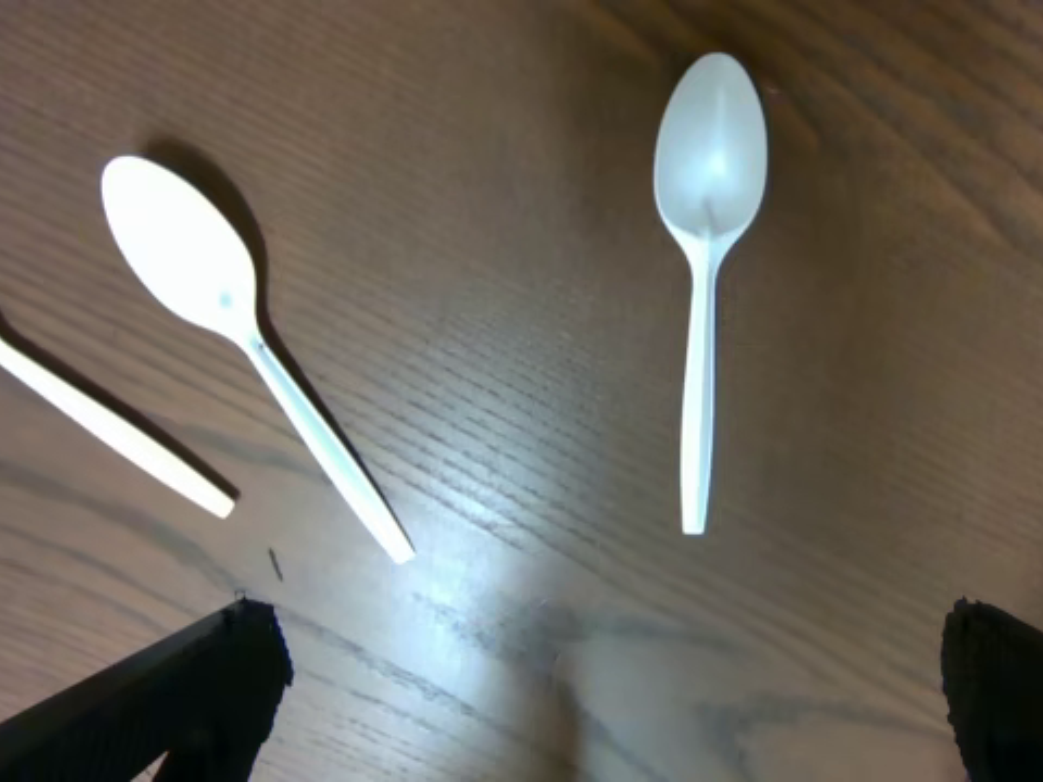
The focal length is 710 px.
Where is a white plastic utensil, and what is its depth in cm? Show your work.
Position in the image: (713, 142)
Opposite edges: (710, 55), (710, 487)
Size in pixels = 487 - 55 = 432 px
Physical size ≈ 15.1 cm
Depth = focal length × physical size / size in pixels = 710 × 15.1 / 432 = 24.8 cm
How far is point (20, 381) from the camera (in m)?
0.259
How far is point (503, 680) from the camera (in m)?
0.286
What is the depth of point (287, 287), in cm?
25.2
